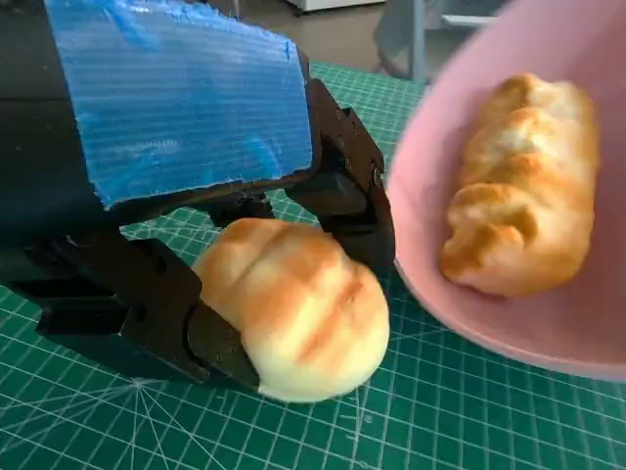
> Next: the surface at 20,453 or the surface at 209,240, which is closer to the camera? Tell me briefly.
Should be the surface at 20,453.
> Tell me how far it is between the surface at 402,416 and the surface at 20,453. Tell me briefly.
Best guess: 13.4 cm.
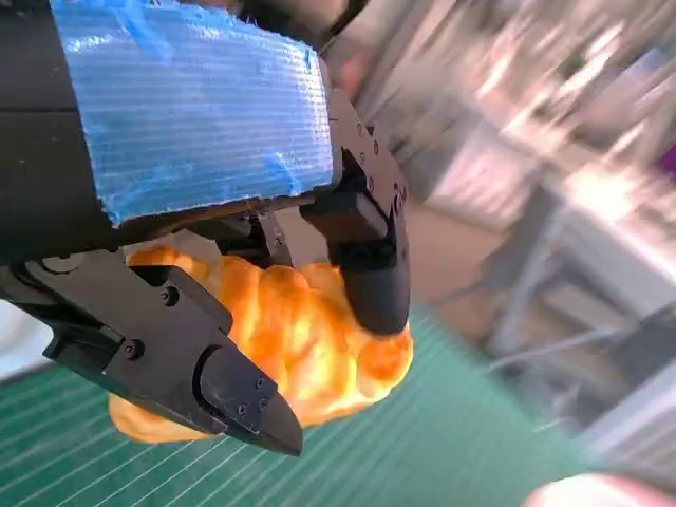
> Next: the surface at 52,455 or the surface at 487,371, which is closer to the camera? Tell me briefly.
Should be the surface at 52,455.
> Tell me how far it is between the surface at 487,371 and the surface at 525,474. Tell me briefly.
Best guess: 10.6 cm.
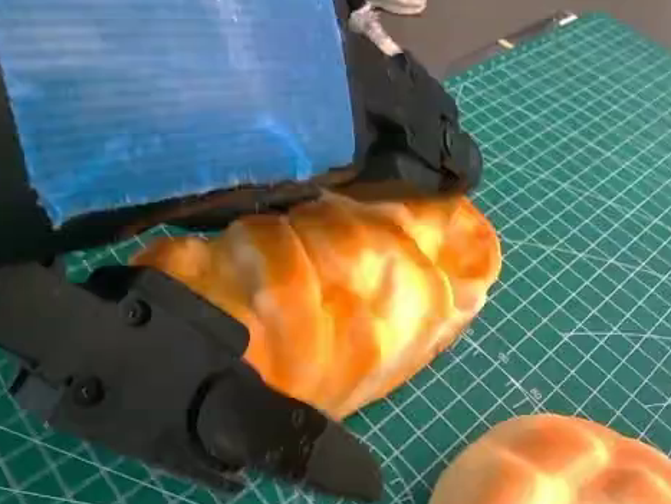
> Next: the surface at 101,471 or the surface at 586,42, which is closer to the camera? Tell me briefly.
Should be the surface at 101,471.
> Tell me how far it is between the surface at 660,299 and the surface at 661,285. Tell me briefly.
Best guess: 0.8 cm.
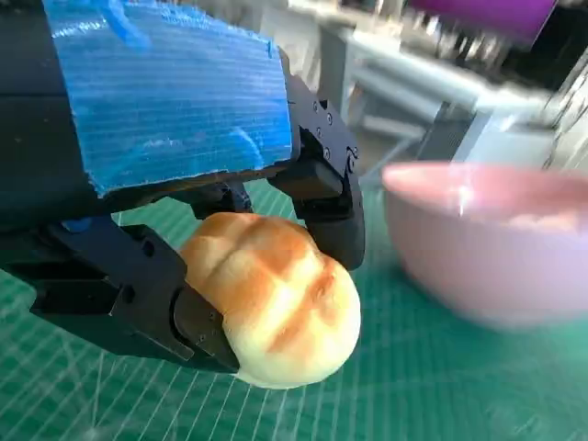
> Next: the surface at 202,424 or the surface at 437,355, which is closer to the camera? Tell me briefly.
Should be the surface at 202,424.
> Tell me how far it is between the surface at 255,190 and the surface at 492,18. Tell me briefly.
Best guess: 153.5 cm.
